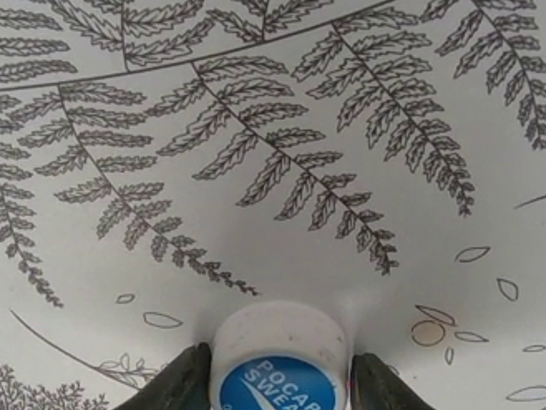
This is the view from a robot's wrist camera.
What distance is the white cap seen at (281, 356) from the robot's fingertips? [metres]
0.017
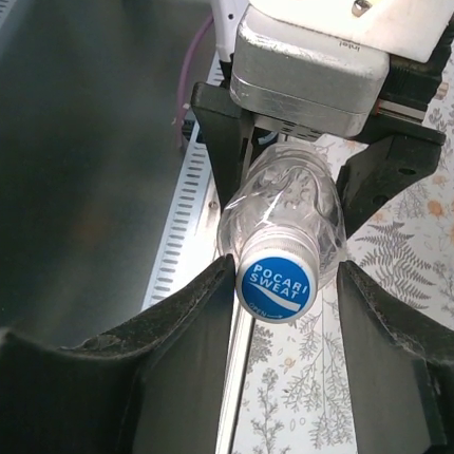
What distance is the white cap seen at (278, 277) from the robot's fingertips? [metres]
0.006
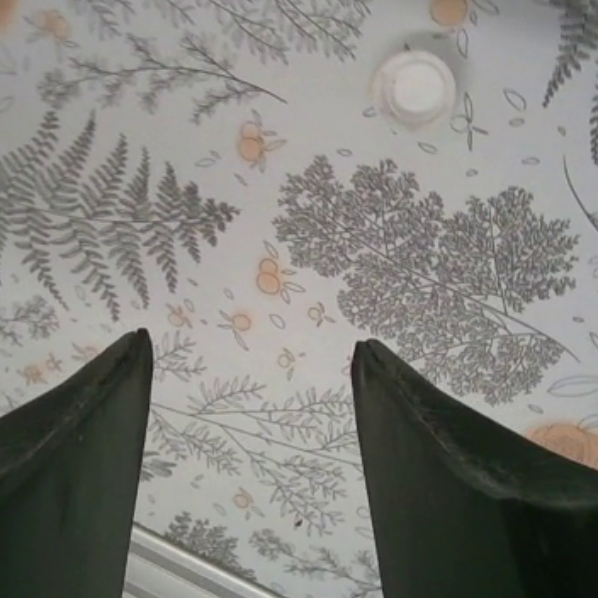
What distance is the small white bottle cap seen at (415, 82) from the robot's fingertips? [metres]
0.150
